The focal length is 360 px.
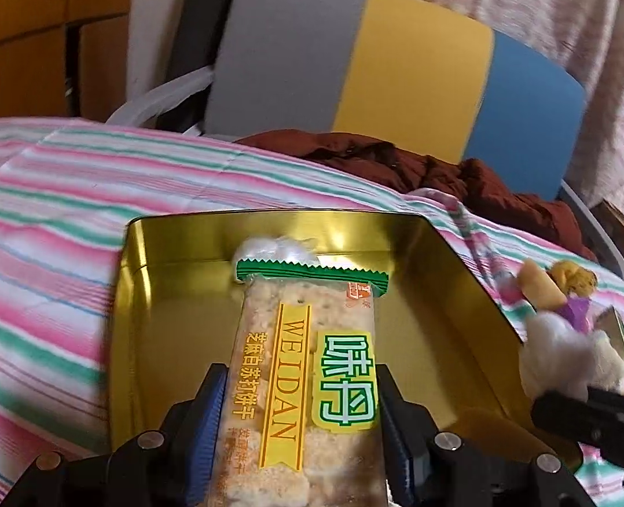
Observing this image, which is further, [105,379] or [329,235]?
[329,235]

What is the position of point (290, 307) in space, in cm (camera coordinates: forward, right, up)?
(12.2, -0.7, -1.8)

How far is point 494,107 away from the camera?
33.93 inches

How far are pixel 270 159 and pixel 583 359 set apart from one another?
43.6 cm

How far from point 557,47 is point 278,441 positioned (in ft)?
4.581

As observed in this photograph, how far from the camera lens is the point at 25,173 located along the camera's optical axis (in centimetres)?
35.6

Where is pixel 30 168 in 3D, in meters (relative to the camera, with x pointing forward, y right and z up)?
(0.367, -0.382, 0.125)

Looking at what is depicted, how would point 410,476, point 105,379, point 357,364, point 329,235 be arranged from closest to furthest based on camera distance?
point 410,476 < point 357,364 < point 105,379 < point 329,235

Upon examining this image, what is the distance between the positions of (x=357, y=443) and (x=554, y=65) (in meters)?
1.219

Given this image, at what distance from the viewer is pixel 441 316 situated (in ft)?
1.021

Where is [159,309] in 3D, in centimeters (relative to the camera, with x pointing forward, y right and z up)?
(25.2, -11.6, -4.2)

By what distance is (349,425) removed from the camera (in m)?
0.090

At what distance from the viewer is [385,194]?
1.560ft

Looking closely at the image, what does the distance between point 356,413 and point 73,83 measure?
1.268 metres

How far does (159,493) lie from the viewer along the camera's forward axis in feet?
0.189

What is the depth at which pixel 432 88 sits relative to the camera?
2.834 ft

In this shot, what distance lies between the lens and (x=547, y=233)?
21.50 inches

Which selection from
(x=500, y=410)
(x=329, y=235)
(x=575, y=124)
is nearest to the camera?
(x=500, y=410)

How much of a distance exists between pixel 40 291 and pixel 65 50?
1009 millimetres

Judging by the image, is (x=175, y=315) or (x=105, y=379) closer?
(x=105, y=379)

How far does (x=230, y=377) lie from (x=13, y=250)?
1.020 feet

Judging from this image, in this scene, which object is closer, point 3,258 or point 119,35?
point 3,258

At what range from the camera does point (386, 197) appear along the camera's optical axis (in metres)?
0.472
